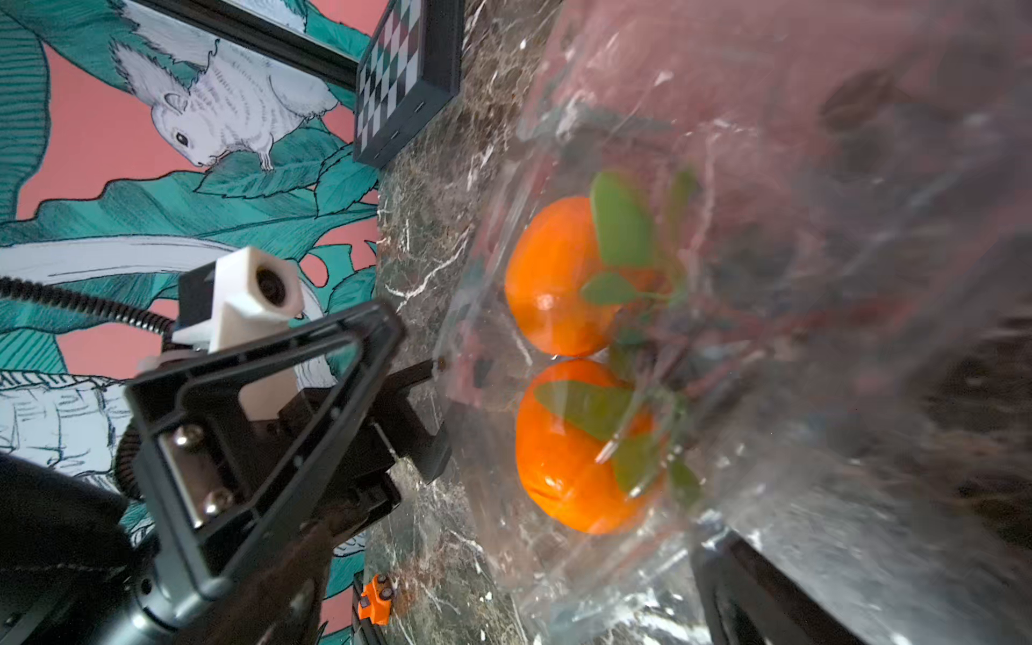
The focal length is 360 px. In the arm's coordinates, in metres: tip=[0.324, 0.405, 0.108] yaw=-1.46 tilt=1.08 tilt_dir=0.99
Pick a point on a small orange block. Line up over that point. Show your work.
Small orange block: at (374, 600)
Going straight down, the gripper lands at: (698, 485)
Gap right in the image ≈ -0.372 m
Gap up in the image ≈ -0.192 m
Image right, in the arm's axes = (cos(yaw), sin(yaw)) = (cos(-1.46), sin(-1.46)) = (0.111, -0.994)
Image up, in the arm's axes = (-sin(yaw), cos(yaw)) = (0.994, 0.111)
Move = gap right × image right + gap up × image up = -0.372 × (0.111, -0.994) + (-0.192) × (0.994, 0.111) = (-0.232, 0.348) m
Goal = tip + move = (0.324, 0.405) + (-0.232, 0.348) = (0.092, 0.753) m
Distance to move = √((-0.232)² + 0.348²) = 0.418 m
Lined up before moving (within 0.02 m)? 0.418 ≥ 0.02, so no
